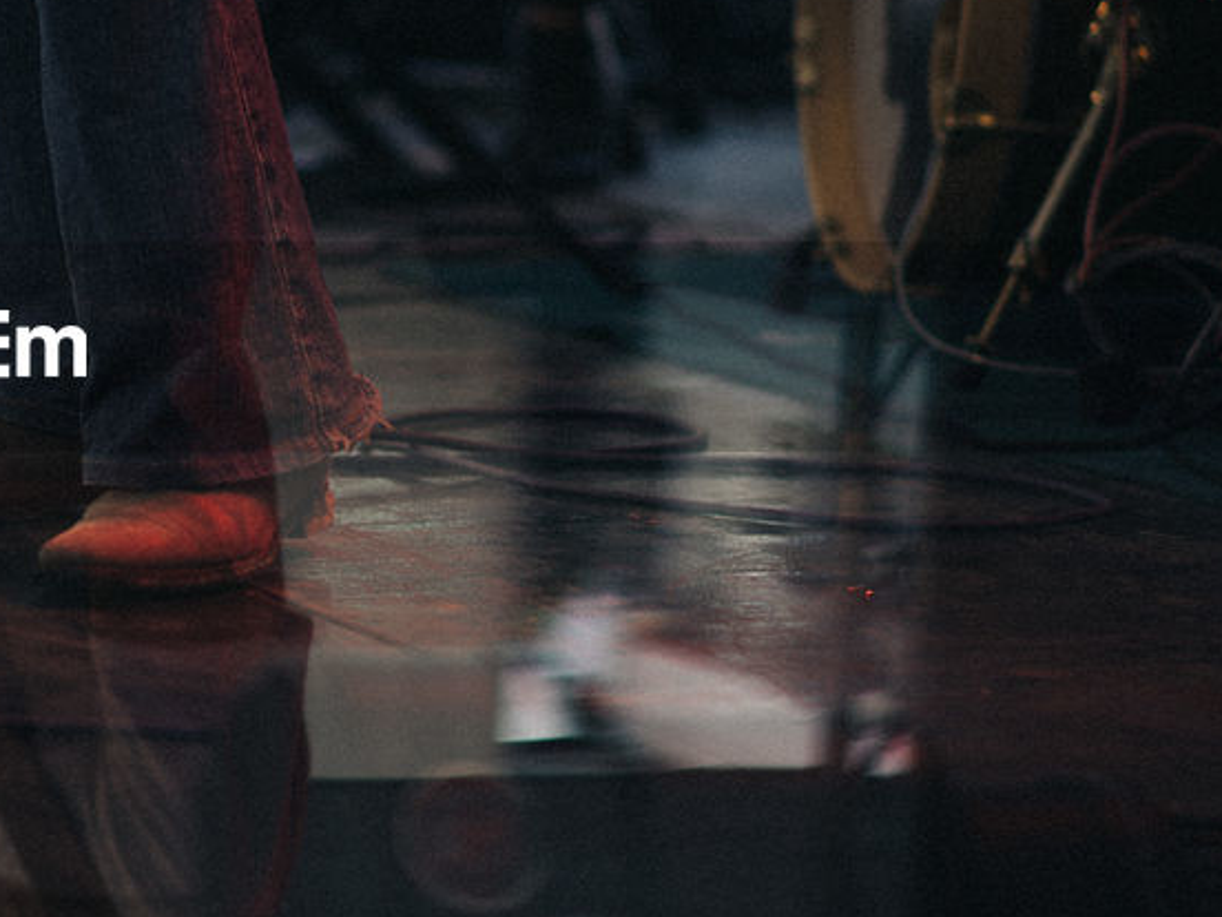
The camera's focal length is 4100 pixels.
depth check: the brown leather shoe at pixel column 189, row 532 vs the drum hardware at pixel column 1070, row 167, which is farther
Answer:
The drum hardware.
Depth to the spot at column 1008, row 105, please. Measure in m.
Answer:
3.473m.
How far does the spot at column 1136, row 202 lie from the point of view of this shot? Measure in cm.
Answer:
343.5cm.
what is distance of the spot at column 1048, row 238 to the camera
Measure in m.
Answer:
3.473m.
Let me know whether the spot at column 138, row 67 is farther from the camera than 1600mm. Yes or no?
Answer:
Yes.
